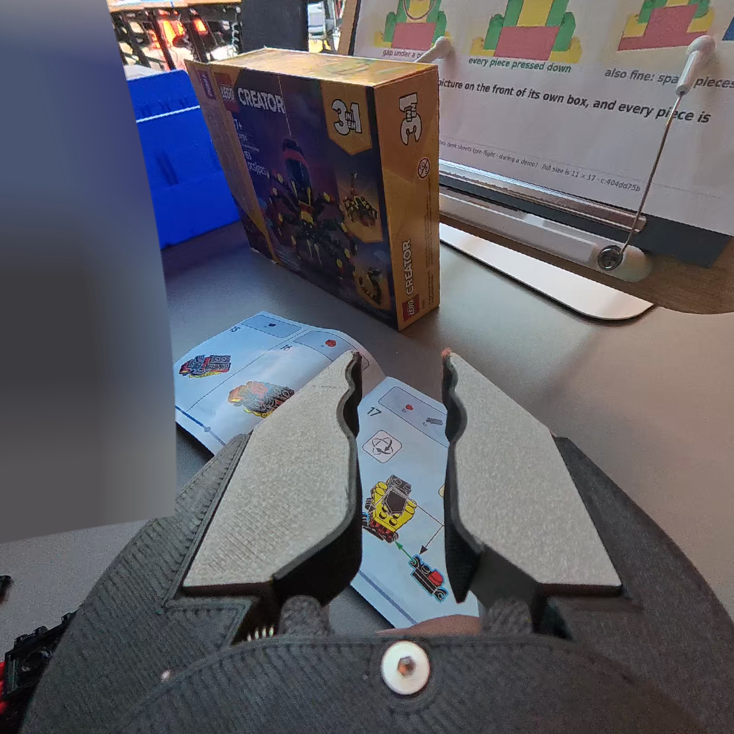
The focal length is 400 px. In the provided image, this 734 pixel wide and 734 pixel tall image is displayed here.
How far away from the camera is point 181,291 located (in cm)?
35.7

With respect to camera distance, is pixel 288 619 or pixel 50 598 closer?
pixel 288 619

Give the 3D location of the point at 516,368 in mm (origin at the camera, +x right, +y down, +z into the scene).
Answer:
(94, 2, 241)

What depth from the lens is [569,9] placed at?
208mm

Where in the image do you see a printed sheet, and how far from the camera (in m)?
(624, 72), 0.194 m

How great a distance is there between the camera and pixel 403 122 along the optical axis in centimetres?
20.5

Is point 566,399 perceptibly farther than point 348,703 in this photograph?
Yes

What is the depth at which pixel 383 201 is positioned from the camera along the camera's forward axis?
0.22 meters

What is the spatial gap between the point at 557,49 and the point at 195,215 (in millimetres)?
336

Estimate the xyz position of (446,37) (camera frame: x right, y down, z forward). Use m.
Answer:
(0.050, -0.199, 0.256)

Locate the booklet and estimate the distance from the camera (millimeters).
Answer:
[391, 458], 204 millimeters

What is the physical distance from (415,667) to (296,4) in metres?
1.62

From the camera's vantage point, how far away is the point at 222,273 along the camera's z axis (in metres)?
0.37

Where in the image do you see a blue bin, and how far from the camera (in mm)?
(175, 154), 379 mm

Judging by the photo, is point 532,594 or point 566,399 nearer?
point 532,594

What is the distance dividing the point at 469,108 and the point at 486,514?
0.27 meters

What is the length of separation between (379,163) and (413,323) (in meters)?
0.11

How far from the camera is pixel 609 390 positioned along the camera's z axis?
218 mm

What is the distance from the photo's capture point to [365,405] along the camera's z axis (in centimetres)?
23.2

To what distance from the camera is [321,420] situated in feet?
0.33
